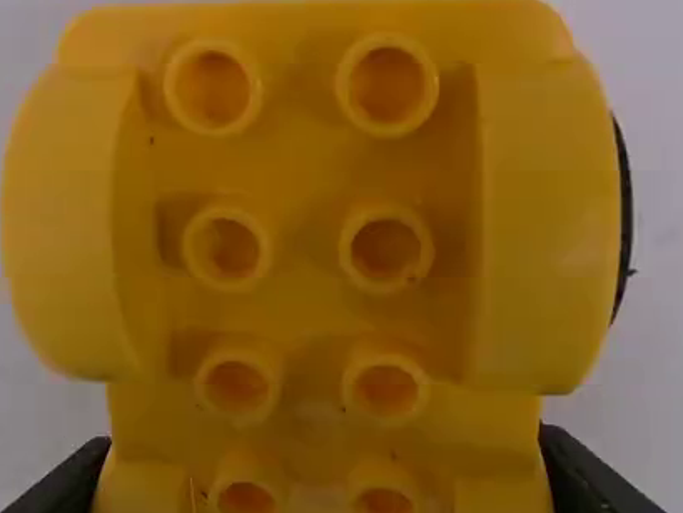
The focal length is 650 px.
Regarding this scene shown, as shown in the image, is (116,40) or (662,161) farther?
(662,161)

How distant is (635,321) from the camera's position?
4.53 inches

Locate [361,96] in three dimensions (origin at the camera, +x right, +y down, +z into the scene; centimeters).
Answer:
(0.2, -1.5, 6.0)

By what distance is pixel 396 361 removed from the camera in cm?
6.6

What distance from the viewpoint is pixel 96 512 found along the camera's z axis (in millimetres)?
78

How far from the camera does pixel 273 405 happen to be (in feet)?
0.224

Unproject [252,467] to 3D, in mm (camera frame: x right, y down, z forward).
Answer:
(-10, 23, 73)

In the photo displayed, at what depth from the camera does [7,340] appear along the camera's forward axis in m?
0.117

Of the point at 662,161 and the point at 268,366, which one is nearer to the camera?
the point at 268,366

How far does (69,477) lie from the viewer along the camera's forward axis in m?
0.078

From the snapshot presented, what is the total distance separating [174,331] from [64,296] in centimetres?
1.4

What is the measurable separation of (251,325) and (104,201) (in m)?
0.020

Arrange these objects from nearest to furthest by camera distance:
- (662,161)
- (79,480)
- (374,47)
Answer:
(374,47), (79,480), (662,161)

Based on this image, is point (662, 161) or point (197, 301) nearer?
point (197, 301)

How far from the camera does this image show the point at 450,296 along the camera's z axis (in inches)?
2.60

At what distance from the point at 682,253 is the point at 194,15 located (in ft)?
0.294

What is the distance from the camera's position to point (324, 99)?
0.062 metres

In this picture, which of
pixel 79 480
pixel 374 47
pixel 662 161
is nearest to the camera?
pixel 374 47

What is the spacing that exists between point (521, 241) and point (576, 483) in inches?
1.40

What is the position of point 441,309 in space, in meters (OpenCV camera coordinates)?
(0.010, 0.005, 0.067)

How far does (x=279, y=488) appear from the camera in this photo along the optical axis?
7.4 cm

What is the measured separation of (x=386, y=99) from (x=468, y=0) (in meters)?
0.013
